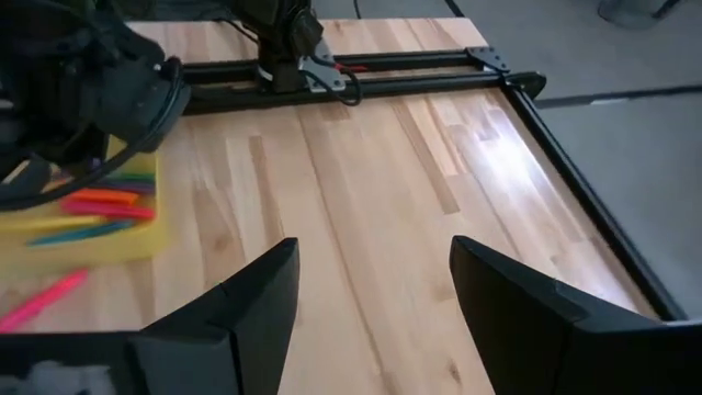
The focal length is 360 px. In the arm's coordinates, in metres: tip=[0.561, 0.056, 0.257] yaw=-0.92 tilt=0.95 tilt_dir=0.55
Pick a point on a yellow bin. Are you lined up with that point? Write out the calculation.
Yellow bin: at (135, 243)
Going straight down, the gripper lands at: (320, 373)
Offset right in the picture ~ -0.174 m
Offset up in the picture ~ 0.096 m
Picture right, in the arm's axes = (cos(yaw), sin(yaw)) = (cos(-0.92), sin(-0.92)) = (0.606, -0.796)
Picture up, in the arm's axes = (-sin(yaw), cos(yaw)) = (0.796, 0.606)
Move = offset right * picture right + offset up * picture up = -0.174 * (0.606, -0.796) + 0.096 * (0.796, 0.606) = (-0.029, 0.197) m
New position = tip + move = (0.561, 0.056) + (-0.029, 0.197) = (0.532, 0.253) m
Distance to move = sqrt((-0.029)**2 + 0.197**2) = 0.199 m
Lined up (within 0.02 m)? 0.199 >= 0.02, so no
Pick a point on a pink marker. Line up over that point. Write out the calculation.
Pink marker: at (69, 283)
Going straight down, the gripper lands at: (320, 373)
Offset right in the picture ~ -0.232 m
Offset up in the picture ~ 0.067 m
Picture right, in the arm's axes = (cos(yaw), sin(yaw)) = (cos(-0.92), sin(-0.92)) = (0.606, -0.796)
Picture up, in the arm's axes = (-sin(yaw), cos(yaw)) = (0.796, 0.606)
Move = offset right * picture right + offset up * picture up = -0.232 * (0.606, -0.796) + 0.067 * (0.796, 0.606) = (-0.087, 0.225) m
New position = tip + move = (0.561, 0.056) + (-0.087, 0.225) = (0.474, 0.281) m
Distance to move = sqrt((-0.087)**2 + 0.225**2) = 0.241 m
Lined up before the move (within 0.02 m)? 0.241 >= 0.02, so no
